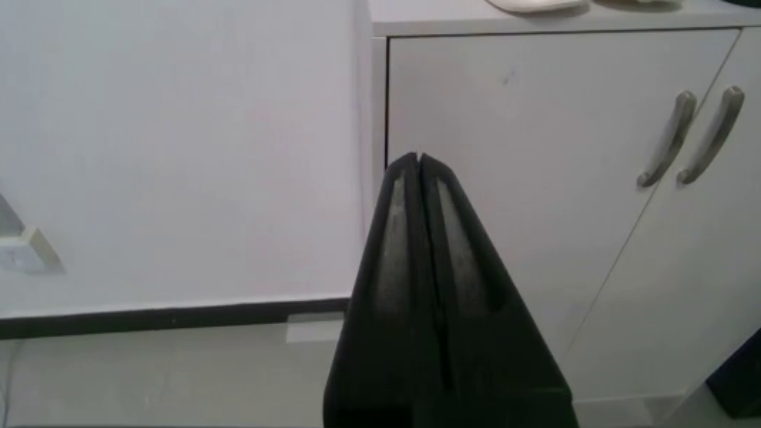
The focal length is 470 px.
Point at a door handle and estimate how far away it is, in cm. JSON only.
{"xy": [734, 97], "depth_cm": 33.8}
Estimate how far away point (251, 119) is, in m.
0.63
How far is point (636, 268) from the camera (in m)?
0.49
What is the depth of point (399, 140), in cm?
33.5
